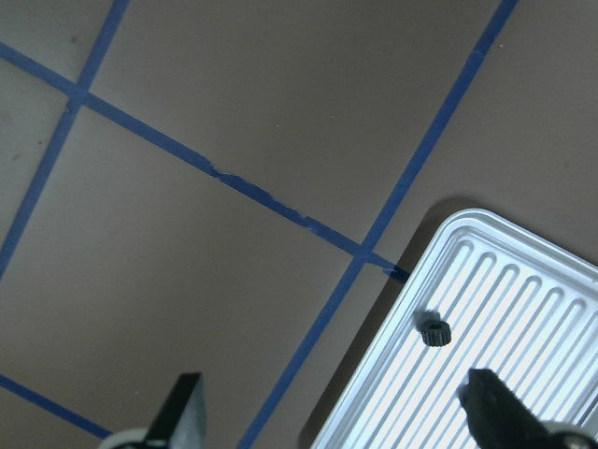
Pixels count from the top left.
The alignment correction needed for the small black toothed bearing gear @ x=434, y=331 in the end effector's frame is 86 mm to the right and 38 mm down.
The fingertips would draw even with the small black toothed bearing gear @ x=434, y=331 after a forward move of 155 mm.
